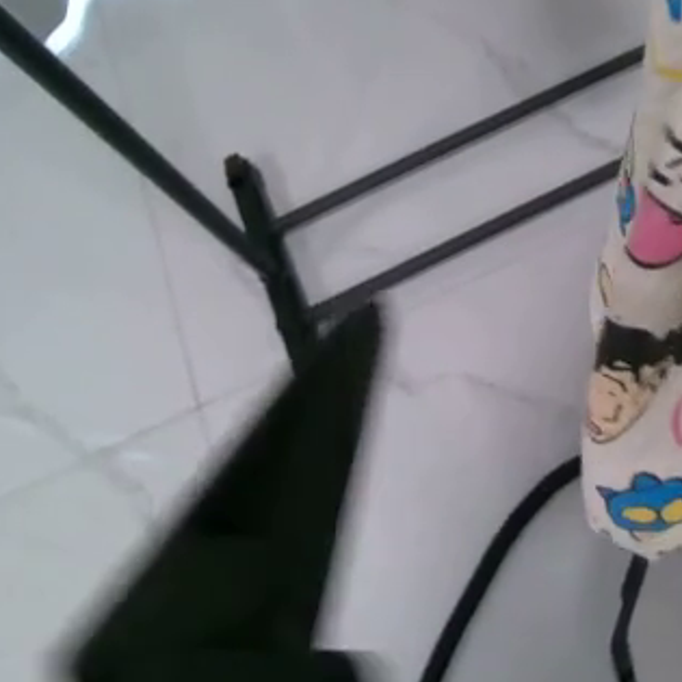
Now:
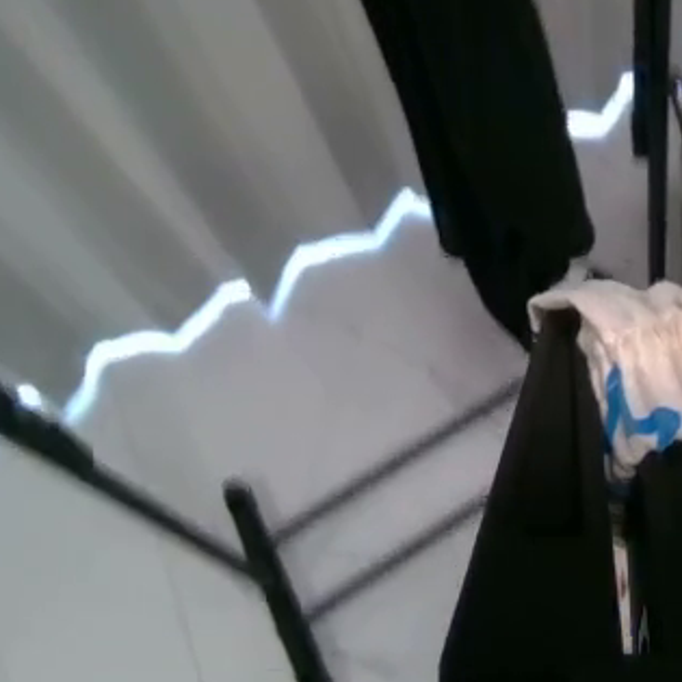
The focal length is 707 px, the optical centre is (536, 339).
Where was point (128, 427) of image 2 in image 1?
[120, 83]
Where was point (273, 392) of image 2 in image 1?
[293, 58]
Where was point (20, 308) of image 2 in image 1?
out of view
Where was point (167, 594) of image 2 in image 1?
[156, 271]
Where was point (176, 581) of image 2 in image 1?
[167, 258]
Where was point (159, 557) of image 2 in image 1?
[148, 231]
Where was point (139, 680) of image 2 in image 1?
[121, 359]
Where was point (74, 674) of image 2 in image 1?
[51, 344]
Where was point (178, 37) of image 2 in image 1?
out of view
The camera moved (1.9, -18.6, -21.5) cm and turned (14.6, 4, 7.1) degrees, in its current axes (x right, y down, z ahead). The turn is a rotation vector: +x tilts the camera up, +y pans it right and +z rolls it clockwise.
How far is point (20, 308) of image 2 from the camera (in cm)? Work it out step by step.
In image 1: out of view, so can't triangulate
Depth by eye ≈ 118.2 cm
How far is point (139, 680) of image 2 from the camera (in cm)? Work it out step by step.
In image 1: (121, 359)
Lens distortion: small
Without the rotation = (121, 359) rotated by (-14.6, -4, -7.1) degrees = (45, 611)
Disparity in x = 45 - 139 = -94 px
Pixels from centre = 45 - 536 = -491 px
Depth = (focal length · move right - pixels from centre · move ahead) / disparity = (707 · 1.9 - (-491) · (-21.5)) / (-94) = (1343.3 - 10556.5) / (-94) = -9213.2 / (-94) = 98.0 cm
